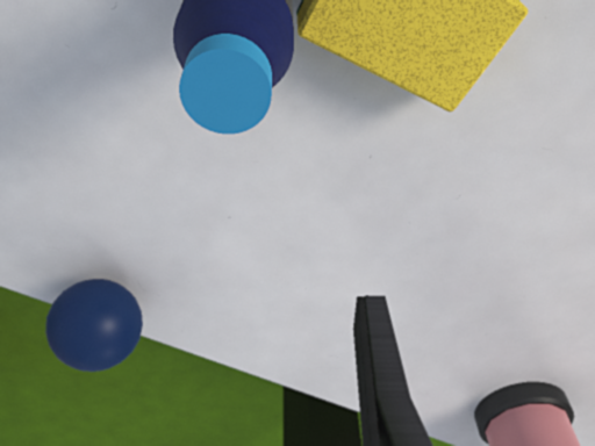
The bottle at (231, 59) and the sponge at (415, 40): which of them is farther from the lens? the sponge
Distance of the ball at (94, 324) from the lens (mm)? ~378 mm
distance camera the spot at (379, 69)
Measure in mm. ~293 mm
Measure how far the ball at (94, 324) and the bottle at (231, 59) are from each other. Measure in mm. ~263 mm
